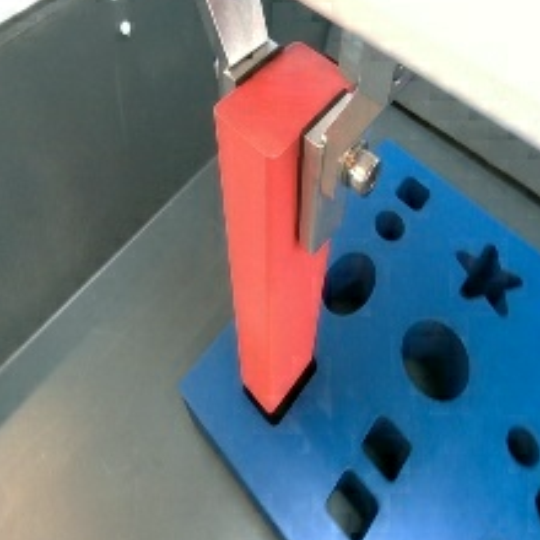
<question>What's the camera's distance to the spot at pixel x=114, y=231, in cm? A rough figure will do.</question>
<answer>34 centimeters</answer>
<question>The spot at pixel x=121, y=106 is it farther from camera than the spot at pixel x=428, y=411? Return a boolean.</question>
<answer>true</answer>
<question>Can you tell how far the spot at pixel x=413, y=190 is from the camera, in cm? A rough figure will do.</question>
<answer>31 centimeters</answer>
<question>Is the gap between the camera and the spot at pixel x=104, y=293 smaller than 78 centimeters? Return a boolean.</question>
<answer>true</answer>
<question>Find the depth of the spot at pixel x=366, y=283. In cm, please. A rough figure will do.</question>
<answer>29 centimeters</answer>
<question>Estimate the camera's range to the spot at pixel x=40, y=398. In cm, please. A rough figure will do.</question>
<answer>29 centimeters</answer>
